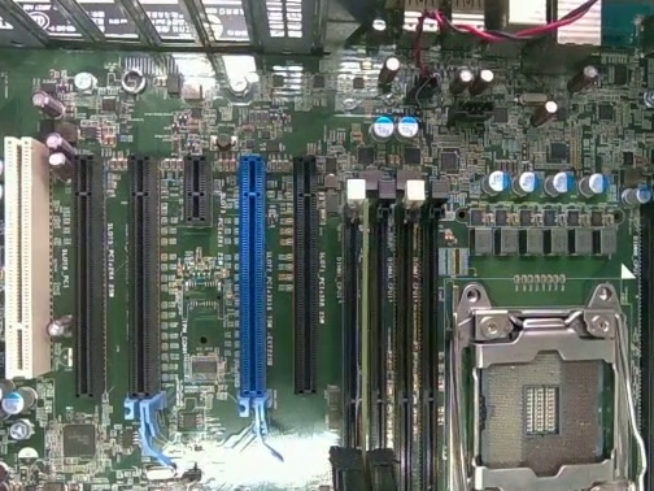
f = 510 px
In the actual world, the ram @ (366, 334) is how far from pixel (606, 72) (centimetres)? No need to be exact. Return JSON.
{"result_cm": 15}
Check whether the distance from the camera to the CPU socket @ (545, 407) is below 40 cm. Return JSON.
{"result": true}
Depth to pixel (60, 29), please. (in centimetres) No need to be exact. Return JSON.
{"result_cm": 19}
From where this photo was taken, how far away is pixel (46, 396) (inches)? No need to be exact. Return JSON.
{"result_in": 8}
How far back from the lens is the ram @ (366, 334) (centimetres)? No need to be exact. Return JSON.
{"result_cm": 20}
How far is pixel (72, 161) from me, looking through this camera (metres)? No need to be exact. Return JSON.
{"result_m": 0.19}
